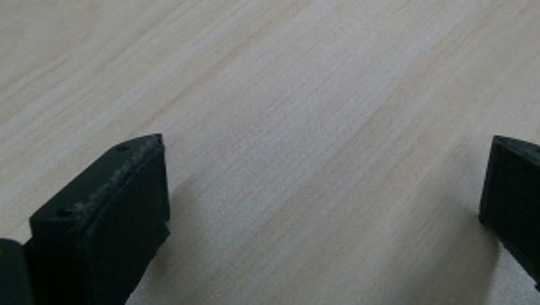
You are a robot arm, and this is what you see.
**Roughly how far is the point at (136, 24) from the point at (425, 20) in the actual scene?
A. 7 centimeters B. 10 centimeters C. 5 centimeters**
B

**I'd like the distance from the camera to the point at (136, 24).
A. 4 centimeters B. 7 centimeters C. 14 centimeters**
C

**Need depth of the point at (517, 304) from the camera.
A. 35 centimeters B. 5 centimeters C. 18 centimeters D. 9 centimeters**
D

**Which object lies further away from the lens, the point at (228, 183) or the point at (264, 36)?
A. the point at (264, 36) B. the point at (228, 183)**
A

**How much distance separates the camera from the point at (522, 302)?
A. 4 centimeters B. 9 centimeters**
B

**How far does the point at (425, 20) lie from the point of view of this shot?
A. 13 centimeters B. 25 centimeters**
A

